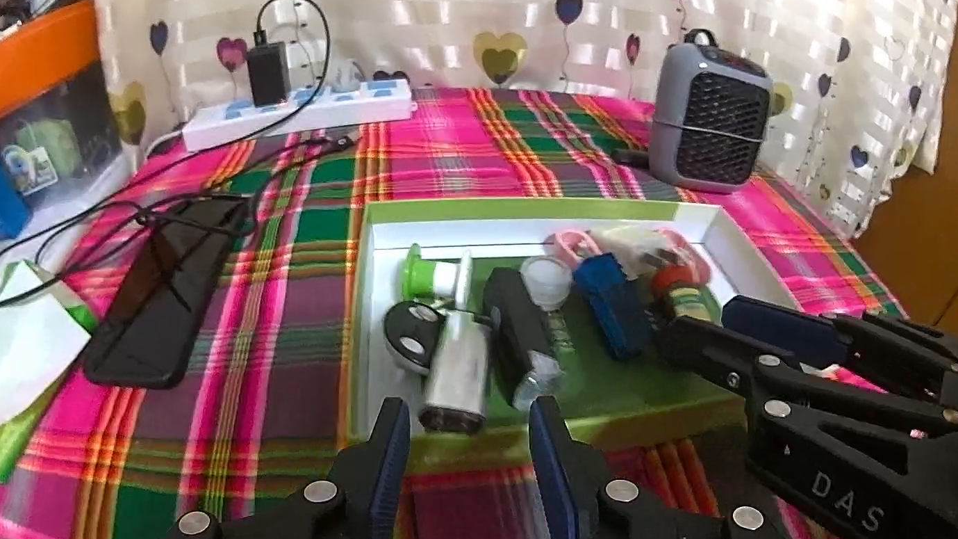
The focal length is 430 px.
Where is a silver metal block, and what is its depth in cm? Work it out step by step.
Pixel: (460, 376)
Opposite edges: (430, 367), (488, 379)
Span in pixels = √((488 - 430)² + (379 - 367)²) = 59 px
True span ≈ 2.2 cm
Depth = focal length × true span / span in pixels = 430 × 2.2 / 59 = 16.0 cm
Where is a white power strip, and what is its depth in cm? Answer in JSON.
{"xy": [300, 119], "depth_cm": 38.8}
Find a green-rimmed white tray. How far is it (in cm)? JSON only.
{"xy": [536, 209], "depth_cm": 24.9}
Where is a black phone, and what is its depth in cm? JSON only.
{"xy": [168, 286], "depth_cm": 21.6}
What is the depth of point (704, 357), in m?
0.121
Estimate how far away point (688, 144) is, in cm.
30.5
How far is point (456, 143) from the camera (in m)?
0.375
